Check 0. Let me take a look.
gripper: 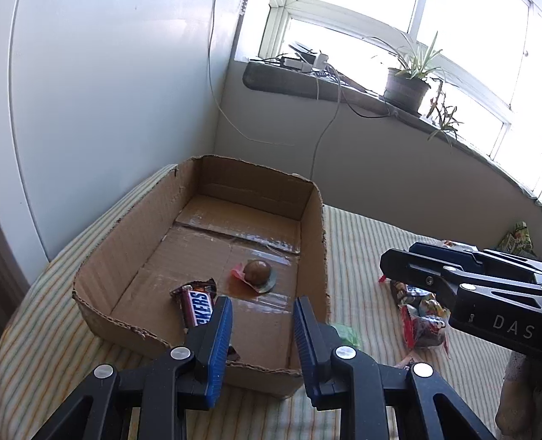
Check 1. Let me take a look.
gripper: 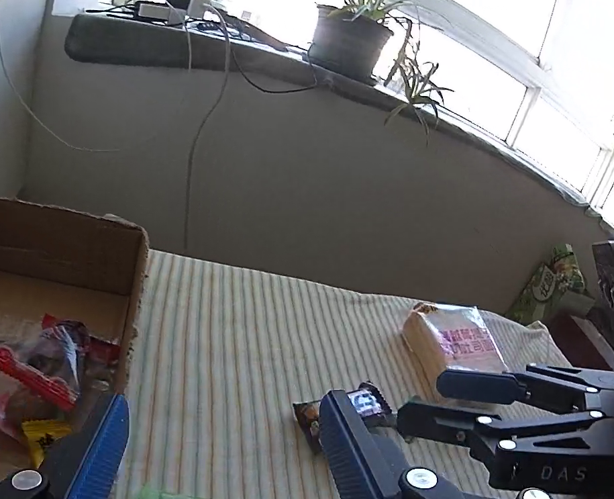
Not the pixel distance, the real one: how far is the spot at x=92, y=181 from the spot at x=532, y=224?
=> 965 mm
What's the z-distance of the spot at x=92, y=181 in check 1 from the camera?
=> 639 mm
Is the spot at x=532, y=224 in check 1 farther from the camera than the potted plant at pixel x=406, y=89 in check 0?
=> yes
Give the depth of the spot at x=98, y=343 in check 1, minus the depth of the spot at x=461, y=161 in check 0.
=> -440 mm
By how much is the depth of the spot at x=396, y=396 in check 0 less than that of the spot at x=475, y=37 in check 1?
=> 1349 mm
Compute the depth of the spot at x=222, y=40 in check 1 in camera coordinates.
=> 583 mm
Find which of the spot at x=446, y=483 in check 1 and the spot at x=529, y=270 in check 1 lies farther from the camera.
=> the spot at x=529, y=270 in check 1
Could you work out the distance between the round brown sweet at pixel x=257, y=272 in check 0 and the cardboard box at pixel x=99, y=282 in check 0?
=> 144 mm
